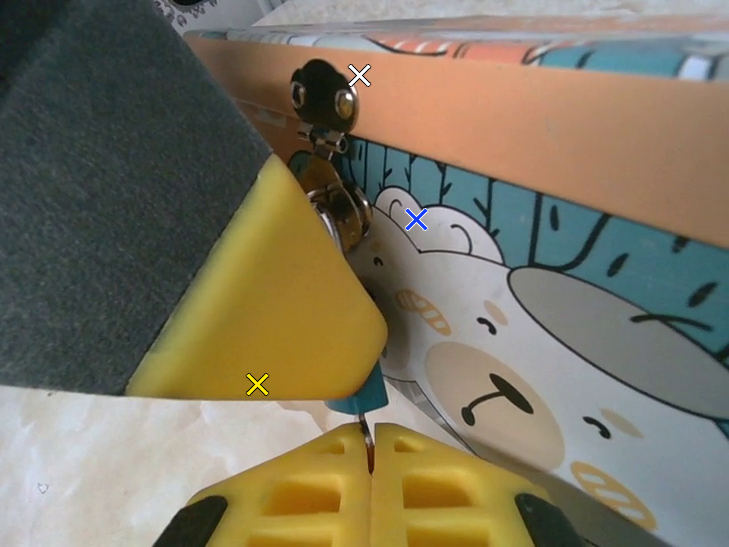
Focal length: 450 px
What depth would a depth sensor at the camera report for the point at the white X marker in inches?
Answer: 3
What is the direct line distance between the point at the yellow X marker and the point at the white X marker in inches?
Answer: 2
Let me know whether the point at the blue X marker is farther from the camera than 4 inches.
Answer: no
